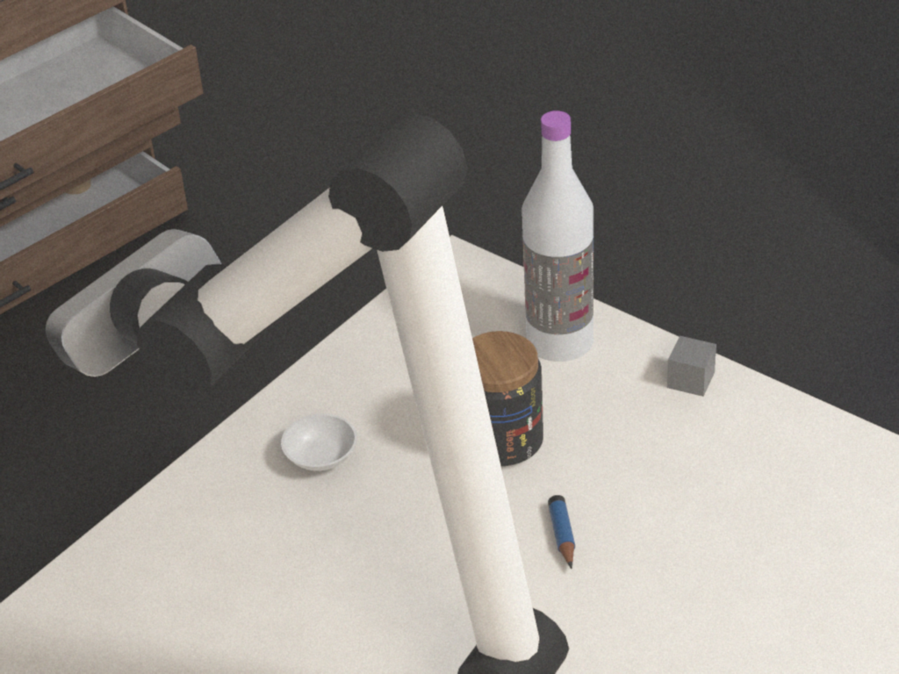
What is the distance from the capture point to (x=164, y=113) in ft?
10.141

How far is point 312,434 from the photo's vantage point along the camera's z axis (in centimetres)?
205.0

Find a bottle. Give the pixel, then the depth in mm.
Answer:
(558,251), 2027 mm

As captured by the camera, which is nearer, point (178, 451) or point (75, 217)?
point (178, 451)

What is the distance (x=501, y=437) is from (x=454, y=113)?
1693 mm

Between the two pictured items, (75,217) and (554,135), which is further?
(75,217)

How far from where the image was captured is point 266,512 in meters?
1.977

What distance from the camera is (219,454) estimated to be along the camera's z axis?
2046 mm

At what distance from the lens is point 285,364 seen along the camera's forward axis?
3068mm

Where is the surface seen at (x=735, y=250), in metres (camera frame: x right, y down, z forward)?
(0.484, -0.147, 3.229)

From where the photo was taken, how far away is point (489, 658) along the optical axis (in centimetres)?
164.3

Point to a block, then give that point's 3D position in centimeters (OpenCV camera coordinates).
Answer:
(691,366), at (26.1, 3.2, 205.4)

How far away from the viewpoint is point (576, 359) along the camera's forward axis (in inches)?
83.93

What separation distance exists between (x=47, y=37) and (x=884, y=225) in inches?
56.61

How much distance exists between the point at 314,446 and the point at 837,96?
1.839 metres

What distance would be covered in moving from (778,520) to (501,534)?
0.467 metres

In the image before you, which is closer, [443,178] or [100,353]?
[443,178]

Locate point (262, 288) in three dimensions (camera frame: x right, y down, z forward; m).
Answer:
(-0.139, -0.036, 1.418)

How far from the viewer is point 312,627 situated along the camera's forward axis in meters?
1.855
